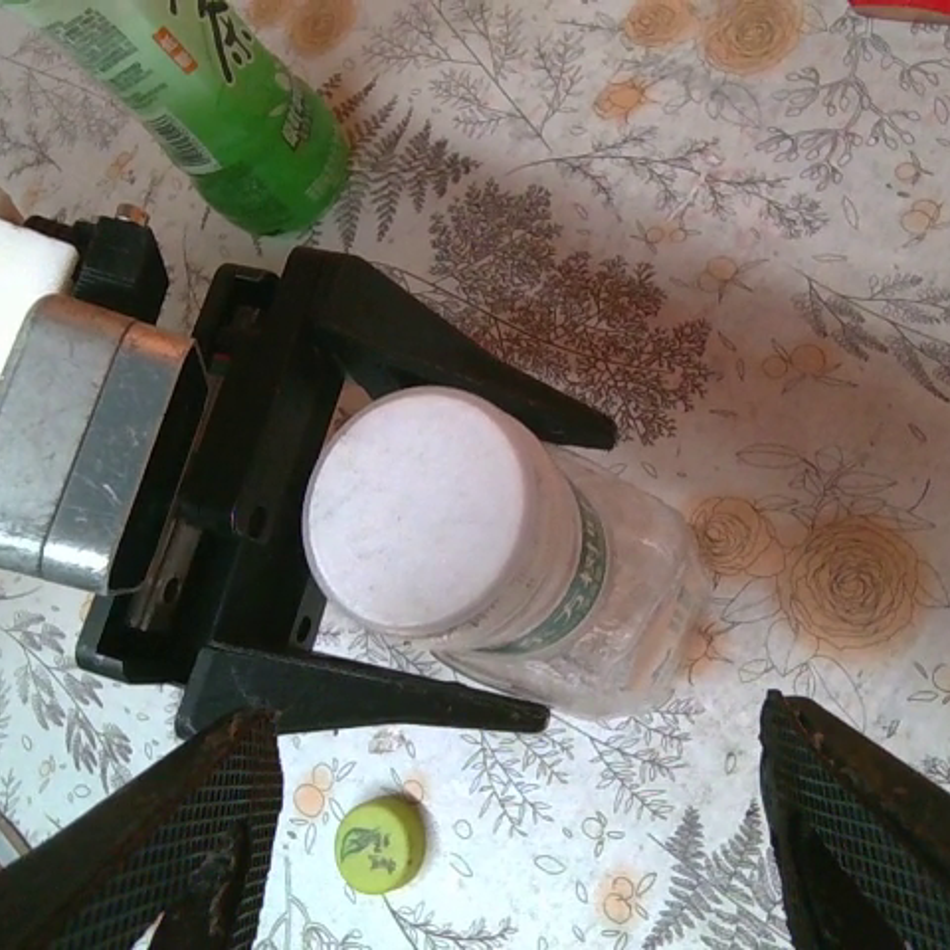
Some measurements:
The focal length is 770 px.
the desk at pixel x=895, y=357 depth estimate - 0.25 m.
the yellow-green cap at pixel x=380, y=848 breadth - 0.03 m.
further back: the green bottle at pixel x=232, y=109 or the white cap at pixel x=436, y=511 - The green bottle.
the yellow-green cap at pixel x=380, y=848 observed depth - 0.26 m.
